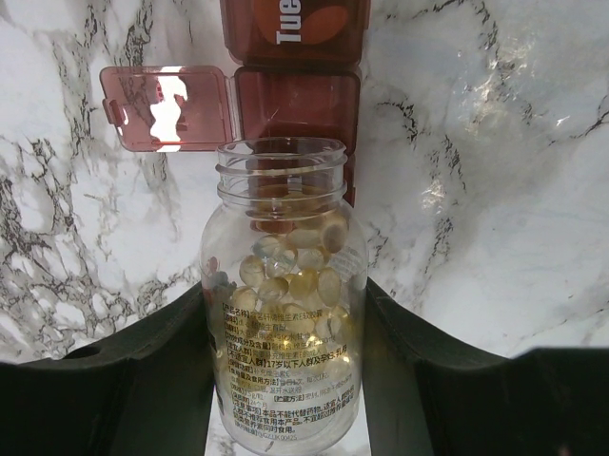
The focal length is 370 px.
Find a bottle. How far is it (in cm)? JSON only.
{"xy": [284, 256], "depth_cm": 9.6}
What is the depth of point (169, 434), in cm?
8.0
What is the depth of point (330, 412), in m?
0.109
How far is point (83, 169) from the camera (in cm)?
17.4
